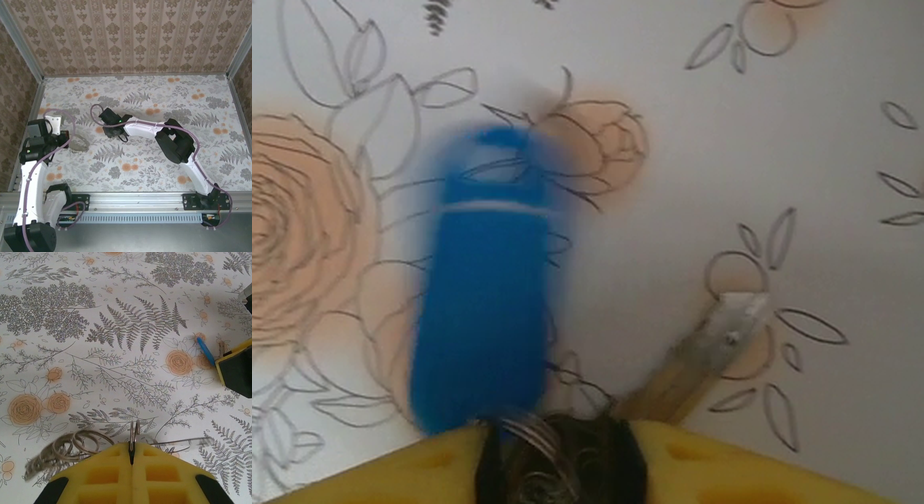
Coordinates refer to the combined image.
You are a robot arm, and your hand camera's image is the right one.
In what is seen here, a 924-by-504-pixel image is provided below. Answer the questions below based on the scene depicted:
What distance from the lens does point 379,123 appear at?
0.336 ft

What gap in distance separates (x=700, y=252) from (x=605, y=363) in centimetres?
2.3

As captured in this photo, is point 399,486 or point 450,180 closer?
point 399,486

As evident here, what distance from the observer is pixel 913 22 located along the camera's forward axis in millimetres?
102

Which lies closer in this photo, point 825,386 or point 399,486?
point 399,486

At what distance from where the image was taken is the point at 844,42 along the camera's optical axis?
0.102 m

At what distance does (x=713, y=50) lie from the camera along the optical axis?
102 millimetres

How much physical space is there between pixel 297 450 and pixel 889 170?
106 mm

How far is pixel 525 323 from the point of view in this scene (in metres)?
0.101

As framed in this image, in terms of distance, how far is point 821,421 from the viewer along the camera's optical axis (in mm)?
99

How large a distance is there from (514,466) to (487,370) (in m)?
0.015

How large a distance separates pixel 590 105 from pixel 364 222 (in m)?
0.042

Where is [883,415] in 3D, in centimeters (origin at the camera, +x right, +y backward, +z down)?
(4.5, -9.9, 2.5)

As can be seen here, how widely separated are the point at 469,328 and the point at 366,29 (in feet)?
0.177

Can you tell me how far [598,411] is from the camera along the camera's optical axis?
0.100m

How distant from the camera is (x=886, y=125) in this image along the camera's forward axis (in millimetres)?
101

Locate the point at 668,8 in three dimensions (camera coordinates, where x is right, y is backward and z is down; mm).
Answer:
(14, -103, -41)

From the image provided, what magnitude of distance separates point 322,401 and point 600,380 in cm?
4.5

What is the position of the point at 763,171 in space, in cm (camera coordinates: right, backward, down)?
(2.8, -10.1, -1.3)

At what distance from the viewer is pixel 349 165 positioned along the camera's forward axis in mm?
102

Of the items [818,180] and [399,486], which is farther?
[818,180]
